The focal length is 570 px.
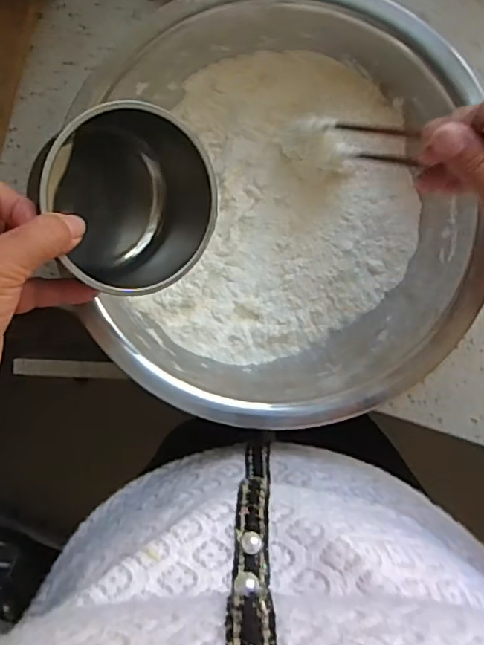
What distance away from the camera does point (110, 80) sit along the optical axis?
389mm

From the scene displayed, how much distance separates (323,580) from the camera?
0.271 meters

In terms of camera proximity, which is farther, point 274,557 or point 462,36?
point 462,36

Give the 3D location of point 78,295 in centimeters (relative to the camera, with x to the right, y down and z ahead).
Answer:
(-9.7, -1.7, 33.0)

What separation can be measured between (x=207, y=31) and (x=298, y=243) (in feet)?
0.592

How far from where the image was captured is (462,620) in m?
0.210

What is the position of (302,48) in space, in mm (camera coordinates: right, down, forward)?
(49, -220, 439)

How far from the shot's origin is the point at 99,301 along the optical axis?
1.325 feet

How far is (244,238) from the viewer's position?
1.580 feet

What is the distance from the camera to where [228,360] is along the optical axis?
0.464 meters

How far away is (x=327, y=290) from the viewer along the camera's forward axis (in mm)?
466

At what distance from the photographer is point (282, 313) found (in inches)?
18.29

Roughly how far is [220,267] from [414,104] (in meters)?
0.196

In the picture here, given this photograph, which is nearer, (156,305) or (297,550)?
(297,550)

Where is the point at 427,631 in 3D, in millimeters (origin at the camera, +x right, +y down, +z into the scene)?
(59, 98, 199)

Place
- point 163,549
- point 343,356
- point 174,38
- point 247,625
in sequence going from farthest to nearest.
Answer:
point 343,356, point 174,38, point 163,549, point 247,625

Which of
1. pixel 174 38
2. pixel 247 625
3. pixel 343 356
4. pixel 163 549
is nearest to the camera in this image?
pixel 247 625

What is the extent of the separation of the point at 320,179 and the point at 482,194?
18.6 centimetres

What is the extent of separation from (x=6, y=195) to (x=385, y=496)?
30.9 cm

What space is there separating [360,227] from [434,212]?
2.22 inches

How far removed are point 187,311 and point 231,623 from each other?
0.296m

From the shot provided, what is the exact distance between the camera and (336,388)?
16.46 inches
